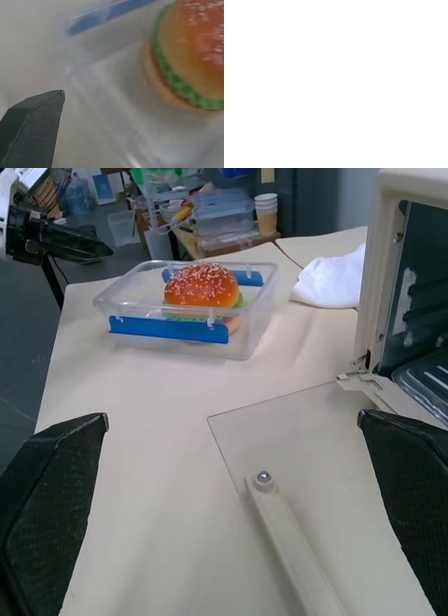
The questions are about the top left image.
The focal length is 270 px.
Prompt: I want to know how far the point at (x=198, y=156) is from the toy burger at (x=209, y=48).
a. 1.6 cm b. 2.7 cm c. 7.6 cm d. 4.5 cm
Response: c

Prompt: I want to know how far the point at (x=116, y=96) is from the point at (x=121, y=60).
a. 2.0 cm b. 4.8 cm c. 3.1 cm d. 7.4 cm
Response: c

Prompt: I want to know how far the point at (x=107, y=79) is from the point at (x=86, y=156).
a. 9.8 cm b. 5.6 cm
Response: b

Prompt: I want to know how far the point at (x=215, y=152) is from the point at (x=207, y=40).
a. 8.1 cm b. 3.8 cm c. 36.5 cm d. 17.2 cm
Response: a

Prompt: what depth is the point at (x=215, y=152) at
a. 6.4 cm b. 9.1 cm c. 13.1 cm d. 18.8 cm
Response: d

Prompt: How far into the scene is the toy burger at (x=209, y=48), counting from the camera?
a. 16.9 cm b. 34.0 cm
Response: a

